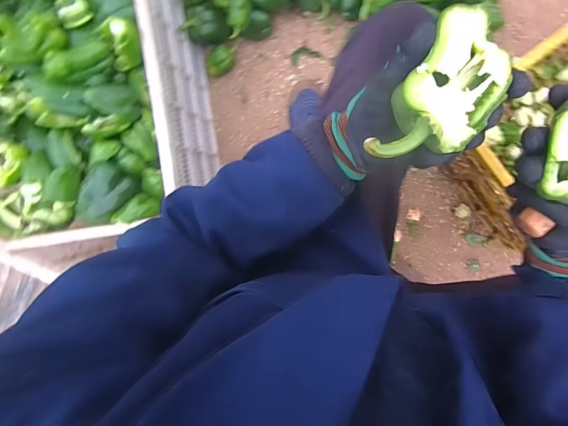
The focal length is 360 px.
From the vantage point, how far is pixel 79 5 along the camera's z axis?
1.977 feet

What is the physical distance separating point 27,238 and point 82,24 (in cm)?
38.7

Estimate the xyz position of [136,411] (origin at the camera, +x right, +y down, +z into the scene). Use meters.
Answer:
(-0.062, 0.084, 0.164)

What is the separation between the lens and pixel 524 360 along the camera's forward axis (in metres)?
0.313

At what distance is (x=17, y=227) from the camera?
27.38 inches

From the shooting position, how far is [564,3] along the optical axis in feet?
2.215

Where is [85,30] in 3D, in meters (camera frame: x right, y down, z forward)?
(-0.333, -0.311, 0.626)

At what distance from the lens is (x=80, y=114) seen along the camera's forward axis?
0.626 metres

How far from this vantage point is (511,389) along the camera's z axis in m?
0.315

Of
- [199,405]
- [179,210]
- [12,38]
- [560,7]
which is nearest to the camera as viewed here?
[199,405]

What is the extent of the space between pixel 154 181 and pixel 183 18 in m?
0.384

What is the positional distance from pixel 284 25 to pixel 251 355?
80.4 cm

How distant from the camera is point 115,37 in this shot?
23.47 inches

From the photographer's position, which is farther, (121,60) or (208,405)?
(121,60)

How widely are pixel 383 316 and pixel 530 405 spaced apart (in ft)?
0.616

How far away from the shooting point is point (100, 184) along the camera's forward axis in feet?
2.030

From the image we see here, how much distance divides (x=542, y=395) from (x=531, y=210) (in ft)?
0.532

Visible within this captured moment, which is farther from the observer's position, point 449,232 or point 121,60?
point 449,232

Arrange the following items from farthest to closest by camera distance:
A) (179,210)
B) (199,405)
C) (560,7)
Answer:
(560,7) > (179,210) > (199,405)

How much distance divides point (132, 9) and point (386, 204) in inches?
20.57

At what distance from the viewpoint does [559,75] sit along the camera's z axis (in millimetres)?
682

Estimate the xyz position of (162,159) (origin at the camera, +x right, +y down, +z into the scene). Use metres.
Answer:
(-0.203, -0.093, 0.627)
